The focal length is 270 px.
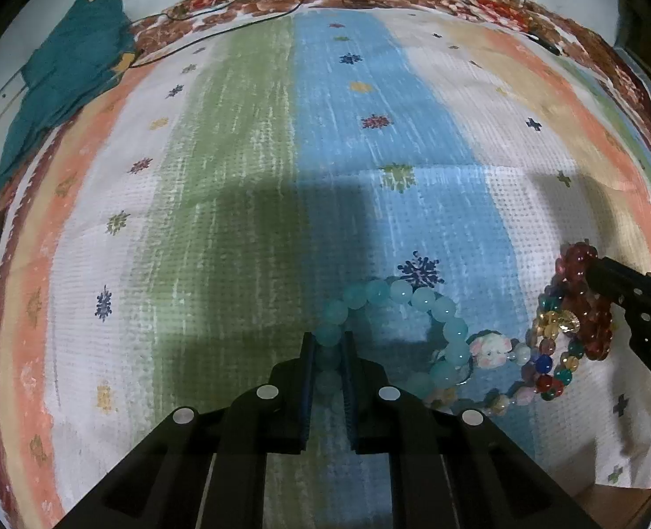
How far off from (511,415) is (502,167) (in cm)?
15.0

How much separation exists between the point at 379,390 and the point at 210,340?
0.083 m

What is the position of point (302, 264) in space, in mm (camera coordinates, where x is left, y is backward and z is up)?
(11, -131, 0)

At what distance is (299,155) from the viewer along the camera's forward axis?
0.159 meters

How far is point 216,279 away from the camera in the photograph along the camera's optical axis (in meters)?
0.129

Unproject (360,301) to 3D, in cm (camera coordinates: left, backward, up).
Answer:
(-1.6, -12.2, -1.7)

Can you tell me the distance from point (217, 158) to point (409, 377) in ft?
0.567

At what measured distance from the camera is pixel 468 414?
0.059 meters

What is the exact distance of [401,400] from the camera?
0.222 ft

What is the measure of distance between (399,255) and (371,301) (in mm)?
27

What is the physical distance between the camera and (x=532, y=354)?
102 mm

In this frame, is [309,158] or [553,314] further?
[309,158]

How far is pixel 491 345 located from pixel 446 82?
0.723 ft

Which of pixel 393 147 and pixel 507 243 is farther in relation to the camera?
pixel 393 147

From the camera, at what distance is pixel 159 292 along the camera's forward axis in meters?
0.126

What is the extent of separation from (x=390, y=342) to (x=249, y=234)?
0.089 meters

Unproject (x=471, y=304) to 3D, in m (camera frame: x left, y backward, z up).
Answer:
(-0.070, -0.116, -0.019)

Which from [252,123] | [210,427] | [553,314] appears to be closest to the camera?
[210,427]

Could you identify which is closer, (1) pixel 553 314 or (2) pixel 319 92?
(1) pixel 553 314

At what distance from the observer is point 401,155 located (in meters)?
0.152

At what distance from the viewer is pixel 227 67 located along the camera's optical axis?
0.729 feet

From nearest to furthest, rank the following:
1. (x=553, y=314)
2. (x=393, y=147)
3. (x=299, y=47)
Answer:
(x=553, y=314), (x=393, y=147), (x=299, y=47)

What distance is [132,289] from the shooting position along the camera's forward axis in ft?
0.418
